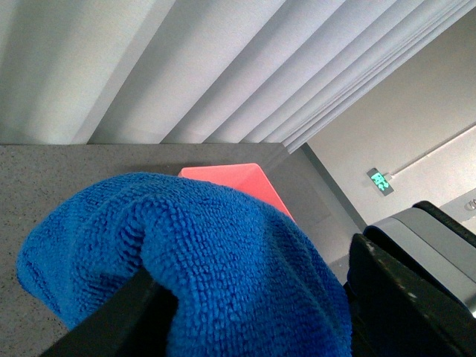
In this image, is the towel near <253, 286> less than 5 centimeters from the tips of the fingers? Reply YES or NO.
YES
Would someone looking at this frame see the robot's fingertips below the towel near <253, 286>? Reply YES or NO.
NO
